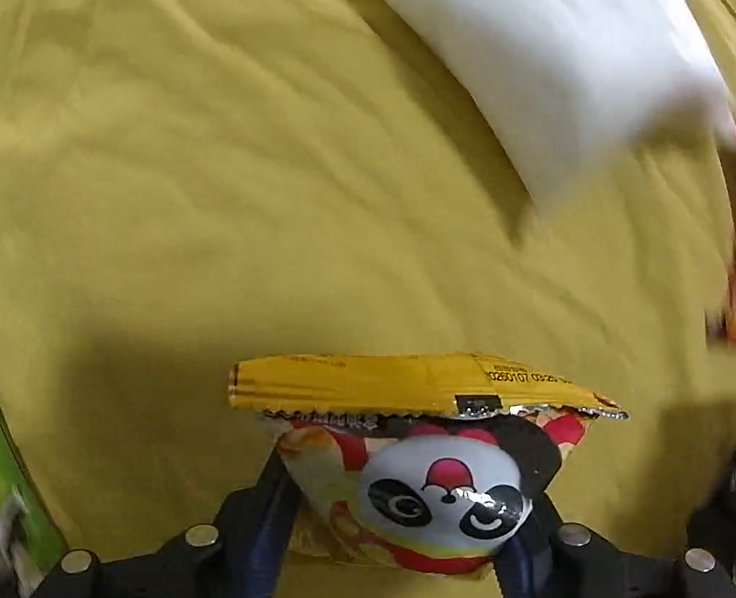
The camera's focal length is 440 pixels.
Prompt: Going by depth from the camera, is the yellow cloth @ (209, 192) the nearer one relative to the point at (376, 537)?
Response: no

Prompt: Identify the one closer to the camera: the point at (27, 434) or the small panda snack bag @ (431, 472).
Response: small panda snack bag @ (431, 472)

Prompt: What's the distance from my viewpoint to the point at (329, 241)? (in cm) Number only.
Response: 14.2

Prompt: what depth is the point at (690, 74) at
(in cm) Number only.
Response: 11.7

